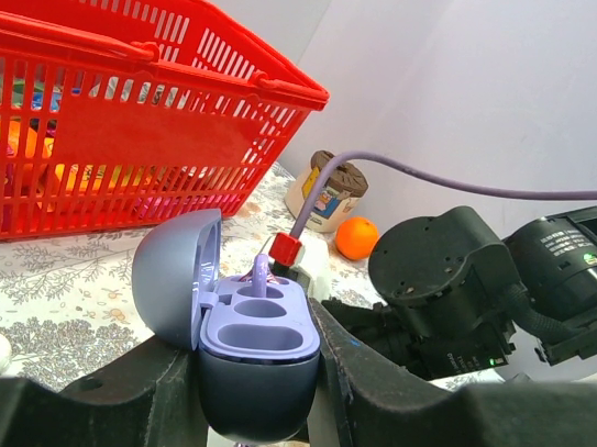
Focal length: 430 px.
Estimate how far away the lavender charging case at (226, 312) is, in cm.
9.7
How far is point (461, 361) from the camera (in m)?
0.276
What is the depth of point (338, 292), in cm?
68.2
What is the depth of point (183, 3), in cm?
67.8
